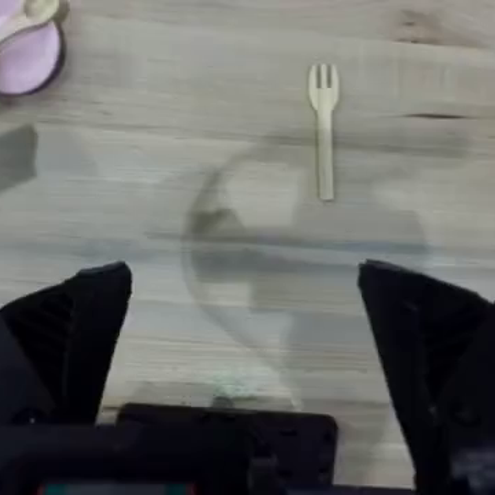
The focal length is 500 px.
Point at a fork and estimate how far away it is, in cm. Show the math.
Location: (325, 127)
Endpoints: (324, 63), (324, 200)
Apparent size = 200 - 63 = 137 px
Real size ≈ 11.3 cm
Distance = focal length · real size / apparent size = 500 · 11.3 / 137 = 41.2 cm
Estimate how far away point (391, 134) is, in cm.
43.0
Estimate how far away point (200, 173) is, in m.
0.43
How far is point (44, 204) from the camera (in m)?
0.43
